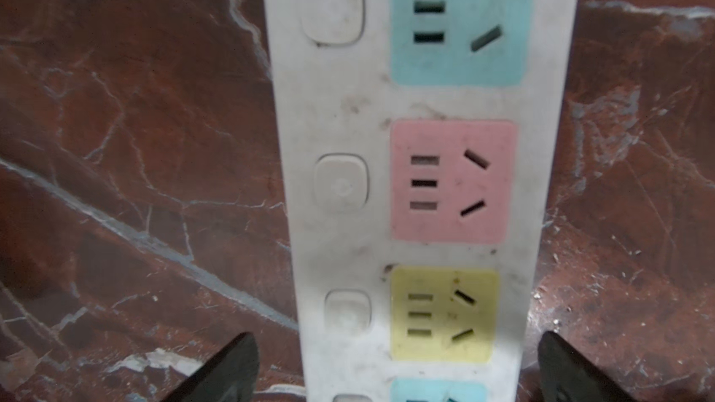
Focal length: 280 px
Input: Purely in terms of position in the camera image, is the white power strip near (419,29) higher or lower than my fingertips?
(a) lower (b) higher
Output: (b) higher
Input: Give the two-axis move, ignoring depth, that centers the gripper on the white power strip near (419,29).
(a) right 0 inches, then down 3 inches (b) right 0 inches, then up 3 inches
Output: (b) right 0 inches, then up 3 inches
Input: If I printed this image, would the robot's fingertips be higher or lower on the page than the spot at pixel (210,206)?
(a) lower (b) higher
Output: (a) lower
